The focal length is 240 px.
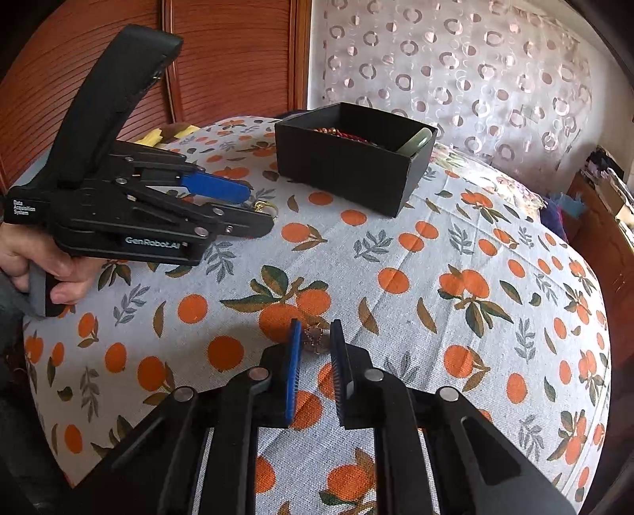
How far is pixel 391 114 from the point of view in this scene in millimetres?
235

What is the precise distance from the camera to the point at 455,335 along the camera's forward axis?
0.13 meters

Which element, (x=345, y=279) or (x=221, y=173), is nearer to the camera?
(x=345, y=279)

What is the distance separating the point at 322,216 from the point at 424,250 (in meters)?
0.09

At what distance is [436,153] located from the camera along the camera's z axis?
965mm

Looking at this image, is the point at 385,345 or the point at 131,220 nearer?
the point at 131,220

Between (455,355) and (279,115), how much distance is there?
1338mm

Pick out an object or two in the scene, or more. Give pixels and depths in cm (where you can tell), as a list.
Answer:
- table (436, 317): 13.6 cm
- ring (264, 206)

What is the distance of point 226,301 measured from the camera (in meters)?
0.14

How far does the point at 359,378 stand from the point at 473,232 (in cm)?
18.6

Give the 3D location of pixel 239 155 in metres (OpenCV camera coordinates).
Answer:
(-0.095, -0.139, 0.271)

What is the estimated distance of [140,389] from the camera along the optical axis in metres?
0.10

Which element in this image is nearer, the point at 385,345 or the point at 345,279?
the point at 385,345

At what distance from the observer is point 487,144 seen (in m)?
1.39

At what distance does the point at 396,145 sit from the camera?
0.25 m

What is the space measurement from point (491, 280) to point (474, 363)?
75 mm

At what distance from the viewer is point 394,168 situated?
0.16 meters

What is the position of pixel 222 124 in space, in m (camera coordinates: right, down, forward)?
(-0.170, -0.258, 0.366)
